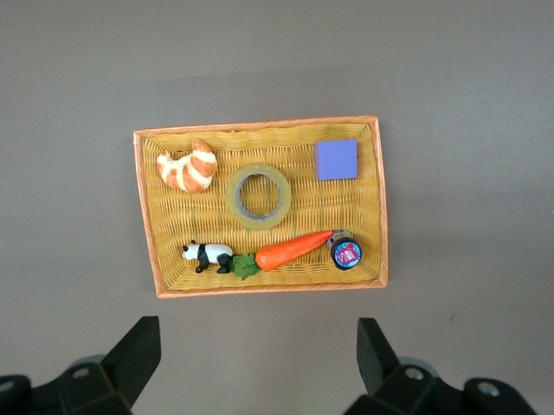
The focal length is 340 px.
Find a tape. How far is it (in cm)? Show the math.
Position in the image: (258, 222)
Edge pixels: (258, 163), (258, 229)
Size in the image = 229 − 163 = 66 px
Real size ≈ 11.1 cm
Depth = focal length × real size / size in the image = 340 × 11.1 / 66 = 57.2 cm
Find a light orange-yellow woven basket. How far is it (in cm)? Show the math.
Position in the image: (177, 216)
Edge pixels: (143, 215), (385, 200)
Size in the image = √((385 − 143)² + (215 − 200)²) = 242 px
Real size ≈ 39.7 cm
Depth = focal length × real size / size in the image = 340 × 39.7 / 242 = 55.8 cm
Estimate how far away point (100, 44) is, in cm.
58.1
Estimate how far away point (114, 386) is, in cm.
11.3
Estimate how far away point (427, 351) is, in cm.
64.9
